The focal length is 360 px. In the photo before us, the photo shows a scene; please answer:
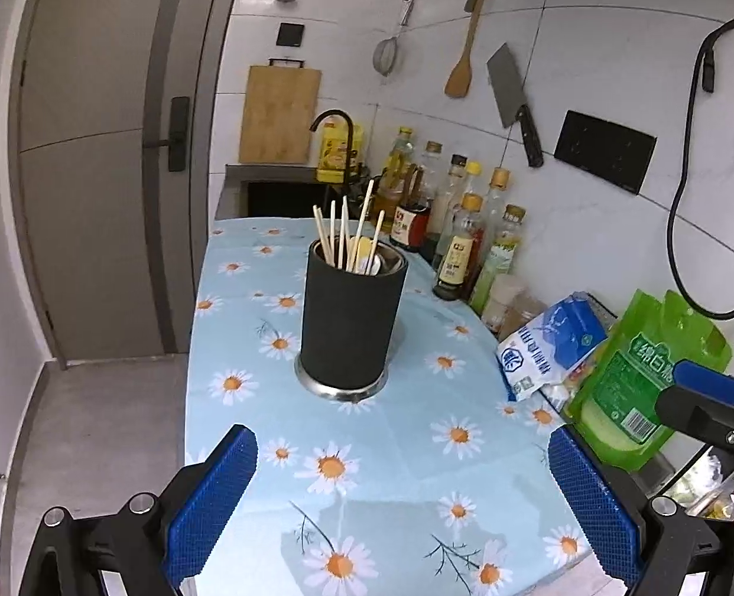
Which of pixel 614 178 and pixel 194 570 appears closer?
pixel 194 570

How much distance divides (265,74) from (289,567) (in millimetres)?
1329

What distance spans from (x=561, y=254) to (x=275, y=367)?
0.457 meters

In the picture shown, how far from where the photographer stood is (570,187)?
491 mm

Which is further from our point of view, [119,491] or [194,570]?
[119,491]

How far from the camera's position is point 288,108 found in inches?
45.72

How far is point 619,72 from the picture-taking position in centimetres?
36.4

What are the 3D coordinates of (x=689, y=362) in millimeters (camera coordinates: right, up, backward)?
(213, -38, -169)

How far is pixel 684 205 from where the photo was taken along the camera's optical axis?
31.0 centimetres

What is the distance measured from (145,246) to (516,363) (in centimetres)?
140.7

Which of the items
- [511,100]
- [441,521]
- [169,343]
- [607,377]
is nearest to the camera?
[441,521]

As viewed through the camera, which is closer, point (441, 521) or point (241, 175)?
point (441, 521)

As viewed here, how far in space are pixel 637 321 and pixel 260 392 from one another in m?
0.466

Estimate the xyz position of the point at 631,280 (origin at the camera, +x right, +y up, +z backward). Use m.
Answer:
(0.351, 0.031, -0.397)

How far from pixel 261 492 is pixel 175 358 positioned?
5.129 ft

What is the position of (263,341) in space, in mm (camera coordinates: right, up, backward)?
(-144, -58, -489)

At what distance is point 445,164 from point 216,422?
0.739 meters

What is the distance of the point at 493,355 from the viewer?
540 mm

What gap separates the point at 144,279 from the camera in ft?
4.424

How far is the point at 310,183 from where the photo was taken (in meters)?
1.271

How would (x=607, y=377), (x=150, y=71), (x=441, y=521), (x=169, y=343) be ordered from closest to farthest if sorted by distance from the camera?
(x=441, y=521)
(x=607, y=377)
(x=150, y=71)
(x=169, y=343)

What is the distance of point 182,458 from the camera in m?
1.178

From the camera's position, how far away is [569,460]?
87 millimetres
